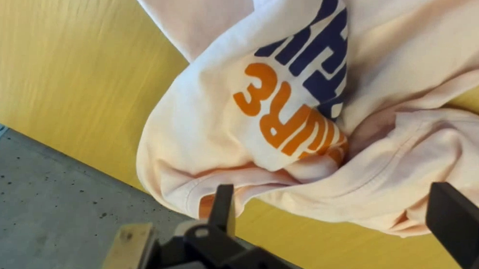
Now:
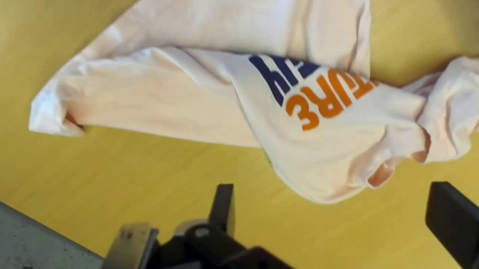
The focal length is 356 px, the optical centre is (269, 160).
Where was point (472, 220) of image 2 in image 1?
on the gripper
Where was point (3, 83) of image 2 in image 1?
[90, 29]
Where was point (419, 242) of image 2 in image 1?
out of view
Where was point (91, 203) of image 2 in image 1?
hidden
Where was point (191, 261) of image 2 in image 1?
on the gripper
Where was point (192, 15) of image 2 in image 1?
out of view
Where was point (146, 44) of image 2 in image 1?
out of view
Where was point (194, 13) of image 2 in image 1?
out of view
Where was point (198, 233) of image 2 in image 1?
on the gripper
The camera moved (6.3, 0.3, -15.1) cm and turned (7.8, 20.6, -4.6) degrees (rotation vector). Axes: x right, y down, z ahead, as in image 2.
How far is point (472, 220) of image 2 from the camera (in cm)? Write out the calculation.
Same point in image 1: it moves with the camera, so can't triangulate
Depth by eye: about 12.6 cm
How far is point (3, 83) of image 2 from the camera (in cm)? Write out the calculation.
Same point in image 1: (90, 29)
Lens distortion: small
Corrected for the turn = (90, 29) rotated by (-7.8, -20.6, 4.6) degrees = (-86, 29)
Parallax in x = -86 - 3 = -89 px
Pixels from centre = -86 - 269 = -355 px
Depth = (focal length * move right - pixels from centre * move ahead) / parallax = (356 * 6.3 - (-355) * (-15.1)) / (-89) = (2242.8 - 5360.5) / (-89) = -3117.7 / (-89) = 35.0 cm
